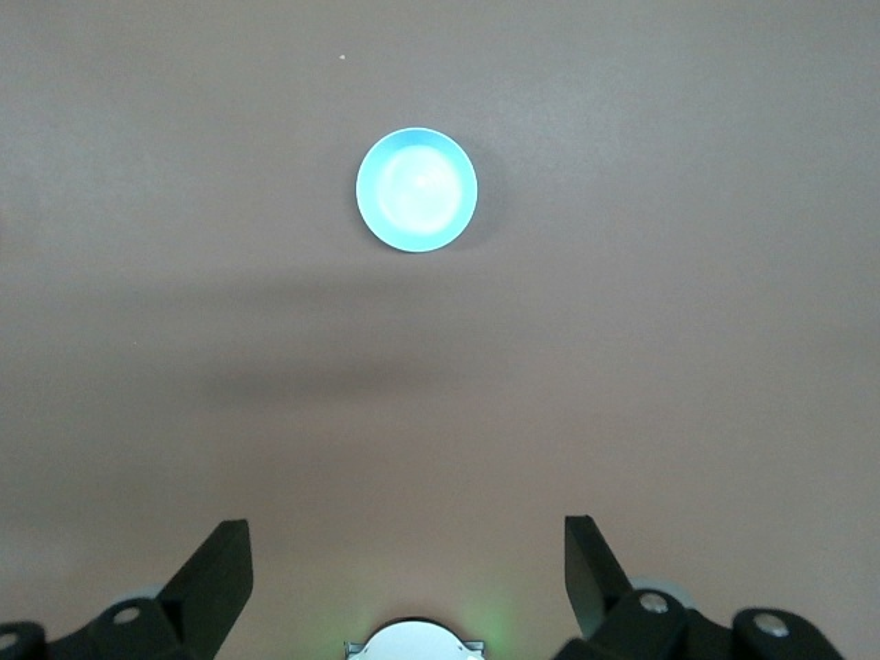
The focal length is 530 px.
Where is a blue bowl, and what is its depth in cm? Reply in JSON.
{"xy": [417, 178], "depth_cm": 56.5}
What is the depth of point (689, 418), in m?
0.629
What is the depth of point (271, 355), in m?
0.613
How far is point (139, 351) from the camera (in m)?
0.613
